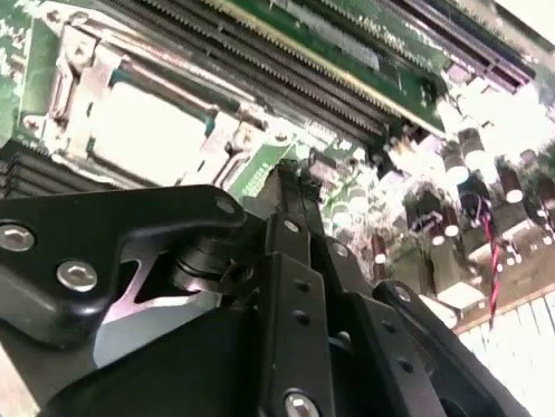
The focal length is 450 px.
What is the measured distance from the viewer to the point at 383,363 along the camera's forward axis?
8.0 centimetres

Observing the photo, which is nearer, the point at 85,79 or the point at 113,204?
the point at 113,204

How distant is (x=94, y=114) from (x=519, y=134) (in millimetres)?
165

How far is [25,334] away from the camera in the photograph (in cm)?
6.7

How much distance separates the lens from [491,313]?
0.578ft

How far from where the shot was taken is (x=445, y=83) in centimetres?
15.7

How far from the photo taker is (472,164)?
6.83 inches

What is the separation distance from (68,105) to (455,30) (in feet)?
0.466

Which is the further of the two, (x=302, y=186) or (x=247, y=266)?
(x=302, y=186)

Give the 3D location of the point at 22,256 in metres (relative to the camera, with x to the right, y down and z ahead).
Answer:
(-0.041, 0.008, 0.068)

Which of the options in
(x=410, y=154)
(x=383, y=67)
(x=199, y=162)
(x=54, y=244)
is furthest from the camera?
(x=199, y=162)

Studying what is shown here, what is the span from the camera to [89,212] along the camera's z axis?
0.086 meters

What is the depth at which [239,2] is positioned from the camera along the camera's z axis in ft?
0.380

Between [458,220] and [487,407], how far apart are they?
0.123 meters

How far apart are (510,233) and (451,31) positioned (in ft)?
0.308

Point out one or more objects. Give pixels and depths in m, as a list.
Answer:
- chip [146, 126]: 0.175 m

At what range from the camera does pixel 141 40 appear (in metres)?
0.155

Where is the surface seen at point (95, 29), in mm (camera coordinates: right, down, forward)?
(-64, -63, 153)
